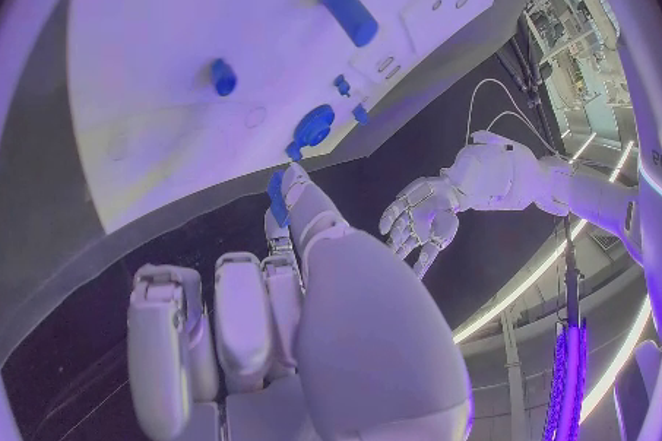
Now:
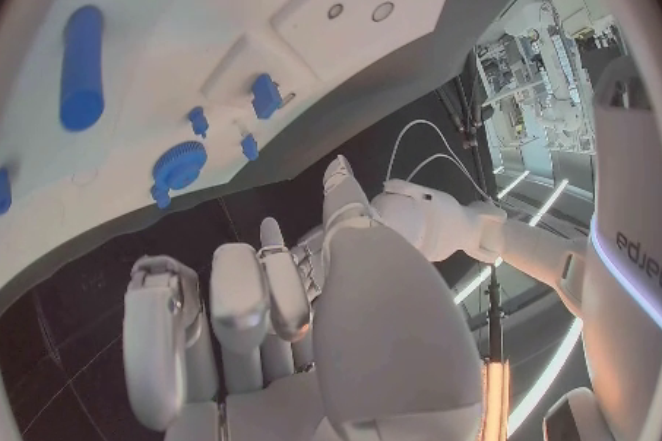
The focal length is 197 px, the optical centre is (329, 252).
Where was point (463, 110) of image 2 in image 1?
[523, 69]
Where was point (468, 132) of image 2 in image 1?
[530, 90]
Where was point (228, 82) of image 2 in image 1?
[367, 55]
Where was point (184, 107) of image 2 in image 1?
[334, 73]
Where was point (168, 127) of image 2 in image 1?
[319, 89]
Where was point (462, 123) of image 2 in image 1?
[524, 82]
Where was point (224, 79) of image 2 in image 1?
[366, 53]
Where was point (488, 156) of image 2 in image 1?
[554, 119]
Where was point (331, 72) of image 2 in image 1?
[423, 48]
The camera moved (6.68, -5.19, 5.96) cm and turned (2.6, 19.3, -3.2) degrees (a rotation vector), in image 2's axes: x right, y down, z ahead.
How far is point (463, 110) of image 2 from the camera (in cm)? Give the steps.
Same point in image 1: (523, 69)
Lens distortion: too large to triangulate
Depth ≈ 53.0 cm
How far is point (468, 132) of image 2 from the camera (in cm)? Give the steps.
Same point in image 1: (530, 90)
Lens distortion: too large to triangulate
Depth ≈ 52.5 cm
